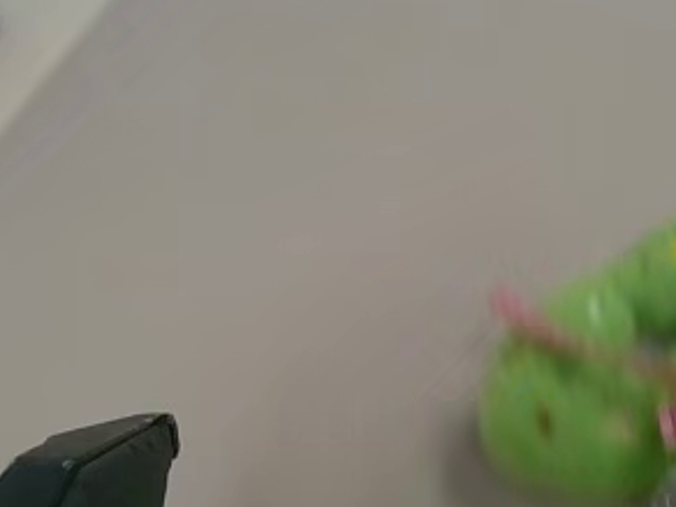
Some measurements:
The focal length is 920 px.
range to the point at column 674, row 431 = 16 centimeters.
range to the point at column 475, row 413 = 19 centimeters.
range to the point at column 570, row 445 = 17 centimeters.
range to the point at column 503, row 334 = 21 centimeters.
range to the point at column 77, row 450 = 8 centimeters.
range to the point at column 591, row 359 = 17 centimeters.
